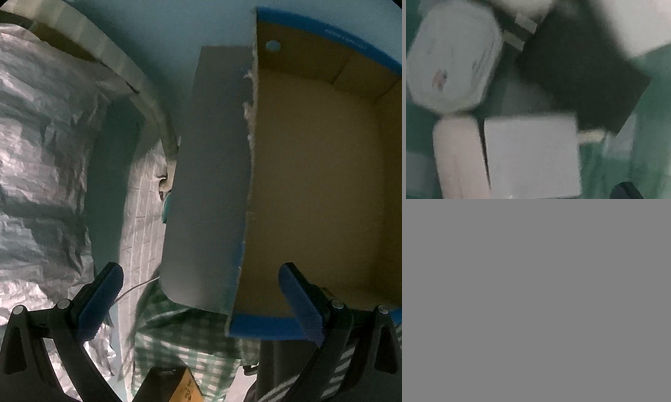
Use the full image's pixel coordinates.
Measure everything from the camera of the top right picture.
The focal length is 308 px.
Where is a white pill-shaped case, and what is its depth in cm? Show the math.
Position in the image: (463, 178)
Edges: (439, 183), (487, 174)
Size in pixels = √((487 - 439)² + (183 - 174)²) = 49 px
Actual size ≈ 2.6 cm
Distance = focal length × actual size / size in pixels = 308 × 2.6 / 49 = 16.3 cm
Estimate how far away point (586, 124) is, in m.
0.15
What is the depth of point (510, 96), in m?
0.19
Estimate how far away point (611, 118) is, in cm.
14.6
